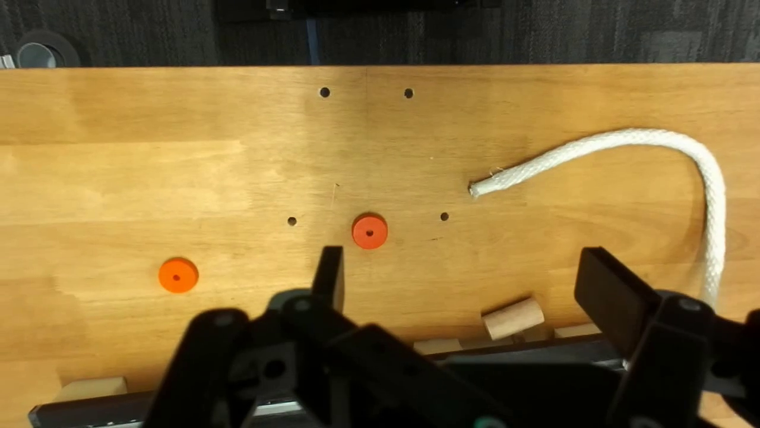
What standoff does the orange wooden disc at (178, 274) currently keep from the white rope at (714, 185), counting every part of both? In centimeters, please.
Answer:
29 centimetres
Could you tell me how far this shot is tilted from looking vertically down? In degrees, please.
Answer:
18 deg
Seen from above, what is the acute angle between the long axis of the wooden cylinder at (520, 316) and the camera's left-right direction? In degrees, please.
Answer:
20 deg
